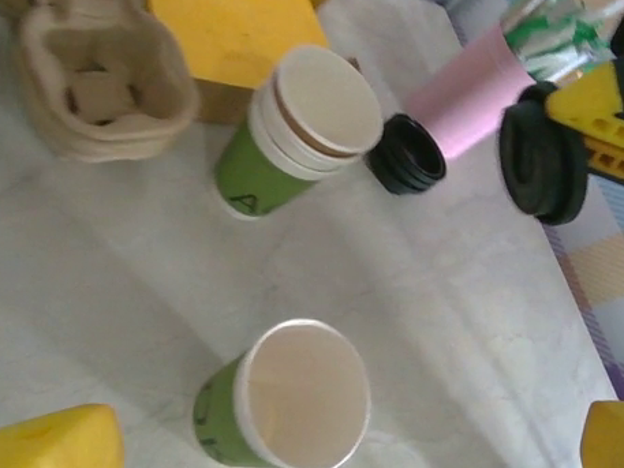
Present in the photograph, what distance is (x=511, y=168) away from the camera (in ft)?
1.049

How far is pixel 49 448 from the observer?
0.251 feet

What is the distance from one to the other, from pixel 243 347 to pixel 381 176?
0.842ft

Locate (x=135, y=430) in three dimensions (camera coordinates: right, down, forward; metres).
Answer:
(-0.114, 0.128, 0.355)

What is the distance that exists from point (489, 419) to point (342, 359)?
0.279m

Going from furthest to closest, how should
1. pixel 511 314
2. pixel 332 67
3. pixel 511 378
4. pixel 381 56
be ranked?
pixel 381 56 > pixel 511 314 > pixel 511 378 > pixel 332 67

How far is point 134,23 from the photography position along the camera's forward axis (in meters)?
0.395

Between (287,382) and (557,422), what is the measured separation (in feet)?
1.277

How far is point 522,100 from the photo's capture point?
1.031 feet

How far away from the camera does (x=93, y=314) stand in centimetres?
37.0

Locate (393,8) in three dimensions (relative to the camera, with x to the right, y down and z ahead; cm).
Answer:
(12.1, -33.3, 78.1)

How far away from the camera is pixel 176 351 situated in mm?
392

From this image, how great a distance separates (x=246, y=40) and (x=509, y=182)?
0.305 m

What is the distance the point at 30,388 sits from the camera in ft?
1.093

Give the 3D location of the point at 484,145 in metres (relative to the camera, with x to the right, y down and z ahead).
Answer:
(0.250, -0.129, 0.763)

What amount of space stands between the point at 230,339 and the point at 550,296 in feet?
1.570

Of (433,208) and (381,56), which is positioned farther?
(381,56)

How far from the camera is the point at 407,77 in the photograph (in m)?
0.721

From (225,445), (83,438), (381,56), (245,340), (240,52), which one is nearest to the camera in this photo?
(83,438)

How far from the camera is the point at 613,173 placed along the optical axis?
299mm

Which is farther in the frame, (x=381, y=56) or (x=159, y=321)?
(x=381, y=56)

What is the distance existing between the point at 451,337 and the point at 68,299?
0.369 meters

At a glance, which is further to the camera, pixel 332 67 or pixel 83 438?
pixel 332 67
